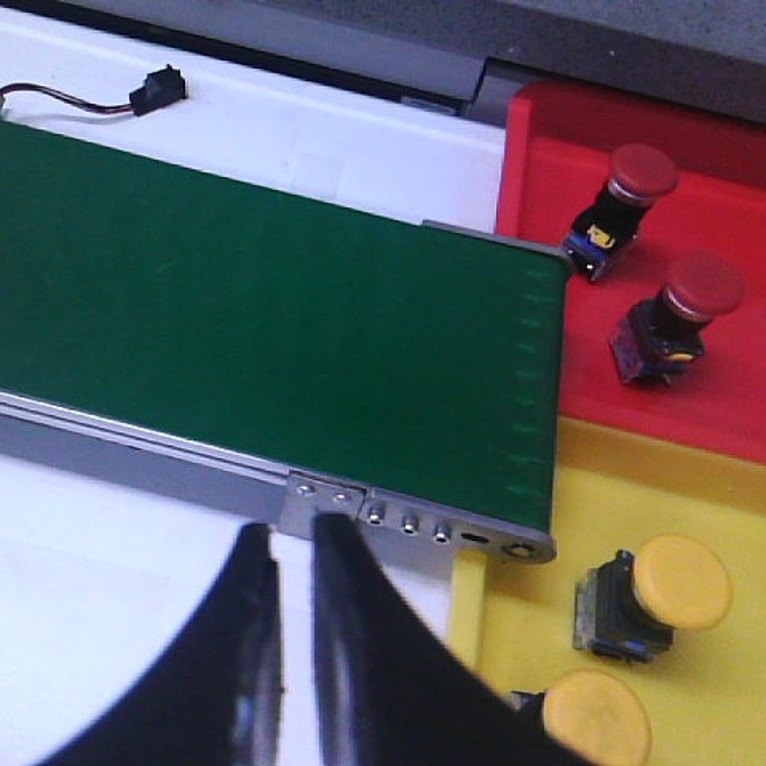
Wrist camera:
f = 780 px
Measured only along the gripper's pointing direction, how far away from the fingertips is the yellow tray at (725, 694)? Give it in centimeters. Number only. 19.0
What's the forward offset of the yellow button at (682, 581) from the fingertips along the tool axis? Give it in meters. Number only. 0.164
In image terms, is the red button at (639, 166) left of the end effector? no
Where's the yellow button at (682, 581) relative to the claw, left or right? right
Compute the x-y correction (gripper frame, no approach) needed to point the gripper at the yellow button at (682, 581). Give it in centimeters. 15.0 to the right, then 11.8 down
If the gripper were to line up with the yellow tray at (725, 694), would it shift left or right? right
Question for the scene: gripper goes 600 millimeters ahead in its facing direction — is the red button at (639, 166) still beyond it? no
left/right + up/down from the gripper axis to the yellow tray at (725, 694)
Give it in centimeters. 19.6 to the right, then 19.8 down
